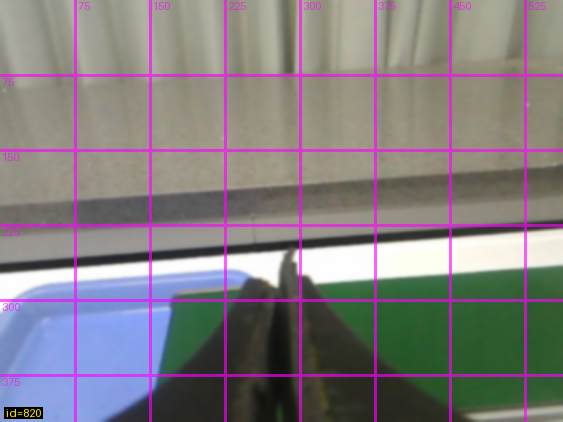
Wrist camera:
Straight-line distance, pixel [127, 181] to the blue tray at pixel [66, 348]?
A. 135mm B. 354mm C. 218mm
C. 218mm
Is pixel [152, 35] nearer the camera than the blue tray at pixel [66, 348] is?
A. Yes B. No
B. No
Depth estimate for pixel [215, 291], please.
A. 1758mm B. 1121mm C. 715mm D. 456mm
D. 456mm
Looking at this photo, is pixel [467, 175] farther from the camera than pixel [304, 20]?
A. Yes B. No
B. No
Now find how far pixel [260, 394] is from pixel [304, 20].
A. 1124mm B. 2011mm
A. 1124mm
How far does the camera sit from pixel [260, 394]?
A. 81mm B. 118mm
A. 81mm
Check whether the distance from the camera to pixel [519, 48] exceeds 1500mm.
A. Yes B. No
B. No
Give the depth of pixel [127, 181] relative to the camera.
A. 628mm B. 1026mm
A. 628mm
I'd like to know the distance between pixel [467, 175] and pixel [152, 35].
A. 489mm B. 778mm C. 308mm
B. 778mm
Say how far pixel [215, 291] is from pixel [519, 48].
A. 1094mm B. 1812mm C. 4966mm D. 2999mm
A. 1094mm
